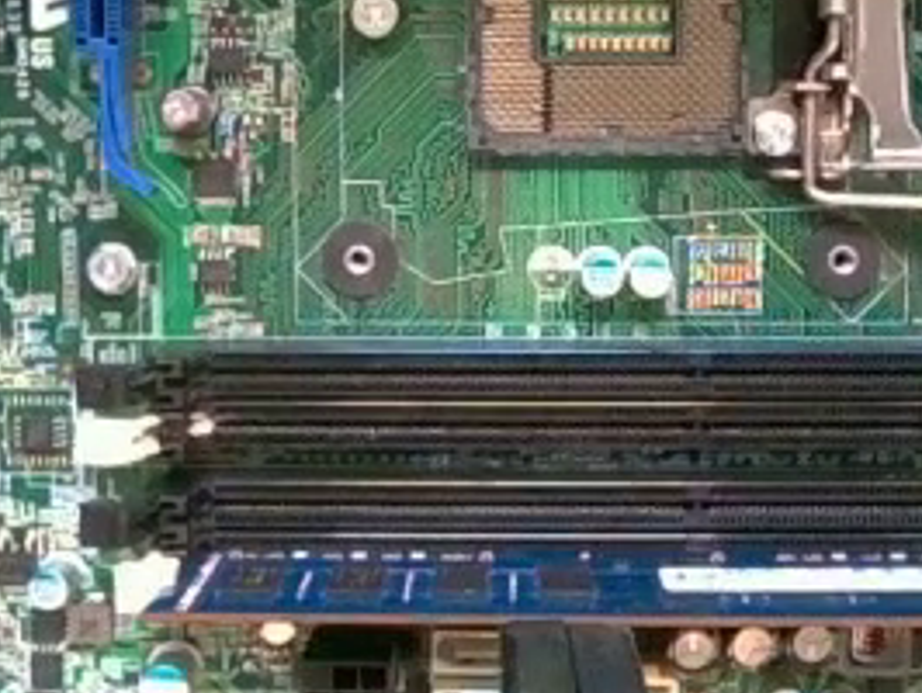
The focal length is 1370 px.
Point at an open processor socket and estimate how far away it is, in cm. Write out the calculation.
Location: (611, 19)
Edge pixels: (476, 15), (740, 15)
Size in pixels = 740 − 476 = 264 px
True size ≈ 4.0 cm
Distance from the camera = focal length × true size ÷ size in pixels = 1370 × 4.0 ÷ 264 = 20.8 cm
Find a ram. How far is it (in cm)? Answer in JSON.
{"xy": [812, 583], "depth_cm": 19.4}
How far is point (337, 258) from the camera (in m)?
0.21
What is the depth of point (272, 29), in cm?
21.2
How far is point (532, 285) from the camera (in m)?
0.21
